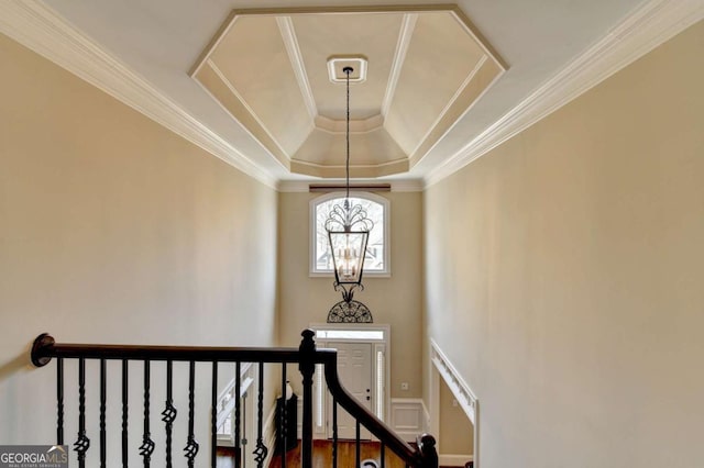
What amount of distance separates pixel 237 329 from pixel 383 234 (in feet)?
10.4

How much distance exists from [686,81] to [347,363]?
19.6 feet

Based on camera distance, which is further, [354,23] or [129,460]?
[354,23]

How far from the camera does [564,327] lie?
2.13m

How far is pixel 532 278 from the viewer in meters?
2.52

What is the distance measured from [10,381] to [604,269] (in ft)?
9.12

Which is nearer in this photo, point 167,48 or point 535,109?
point 167,48

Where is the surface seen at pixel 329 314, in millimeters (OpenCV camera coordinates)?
(-414, 1485, 6387)

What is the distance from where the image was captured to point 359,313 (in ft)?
21.0

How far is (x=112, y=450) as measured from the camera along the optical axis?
210cm

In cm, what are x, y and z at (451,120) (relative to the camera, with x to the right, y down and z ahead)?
(89, -102, 311)

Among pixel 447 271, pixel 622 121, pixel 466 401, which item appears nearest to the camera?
pixel 622 121

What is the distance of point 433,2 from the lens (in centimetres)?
154

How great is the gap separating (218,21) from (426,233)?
4.89m

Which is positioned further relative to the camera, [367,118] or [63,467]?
[367,118]

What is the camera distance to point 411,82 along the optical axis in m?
3.50

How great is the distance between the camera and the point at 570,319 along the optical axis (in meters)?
2.07

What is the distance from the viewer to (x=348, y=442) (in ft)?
20.9

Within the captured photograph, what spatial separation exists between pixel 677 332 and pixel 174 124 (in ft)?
10.6

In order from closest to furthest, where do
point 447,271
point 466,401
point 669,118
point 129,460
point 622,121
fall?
point 669,118 → point 622,121 → point 129,460 → point 466,401 → point 447,271

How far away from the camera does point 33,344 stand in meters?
1.57

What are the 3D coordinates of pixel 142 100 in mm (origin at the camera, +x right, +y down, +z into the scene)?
(-1386, -884, 2301)

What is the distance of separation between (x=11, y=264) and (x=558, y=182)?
9.40ft
